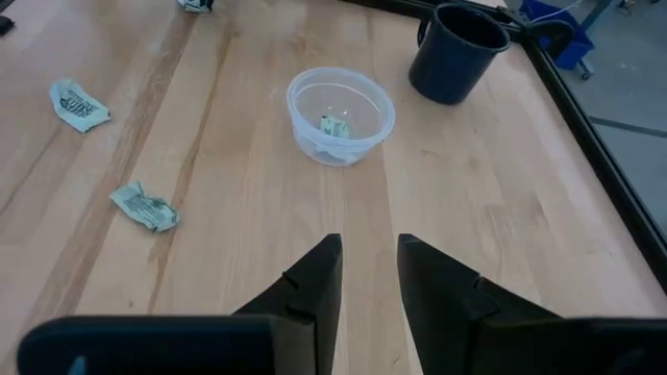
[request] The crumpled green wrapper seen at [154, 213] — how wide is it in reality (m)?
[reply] 0.021 m, roughly.
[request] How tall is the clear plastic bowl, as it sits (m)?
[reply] It stands 0.052 m high.
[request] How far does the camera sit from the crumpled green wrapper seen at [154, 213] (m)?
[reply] Depth: 0.263 m.
